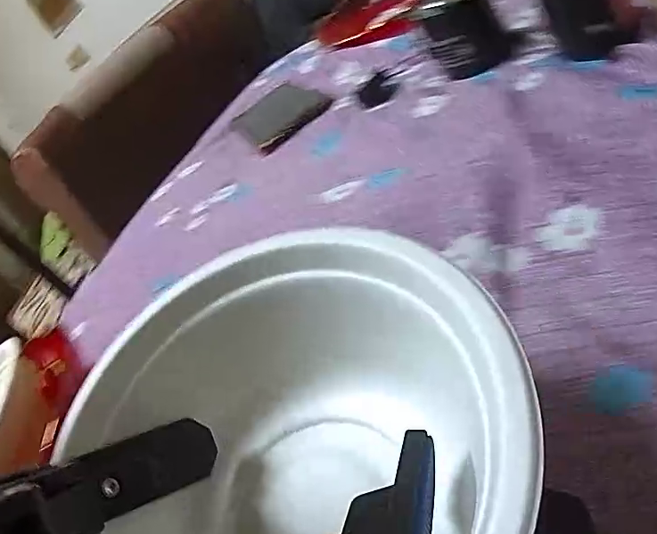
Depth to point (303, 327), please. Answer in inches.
6.2 inches
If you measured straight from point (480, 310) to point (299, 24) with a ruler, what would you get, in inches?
64.3 inches
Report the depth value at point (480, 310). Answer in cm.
10.8 centimeters
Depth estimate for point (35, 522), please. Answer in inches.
3.6 inches
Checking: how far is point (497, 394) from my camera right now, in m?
0.093 meters
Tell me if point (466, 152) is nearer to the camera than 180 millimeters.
nope
